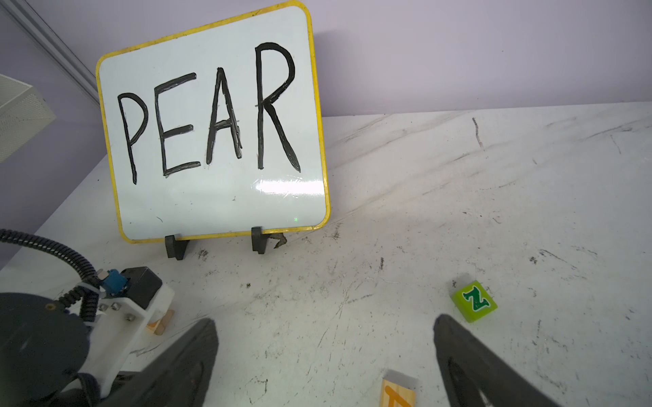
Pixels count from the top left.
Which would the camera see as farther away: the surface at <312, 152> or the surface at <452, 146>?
the surface at <452, 146>
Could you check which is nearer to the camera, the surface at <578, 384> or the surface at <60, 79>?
the surface at <578, 384>
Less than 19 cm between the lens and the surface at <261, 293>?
nope
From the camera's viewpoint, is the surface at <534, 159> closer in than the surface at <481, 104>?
yep
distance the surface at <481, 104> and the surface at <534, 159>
about 14.8 cm
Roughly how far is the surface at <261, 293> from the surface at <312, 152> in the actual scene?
about 18.9 cm
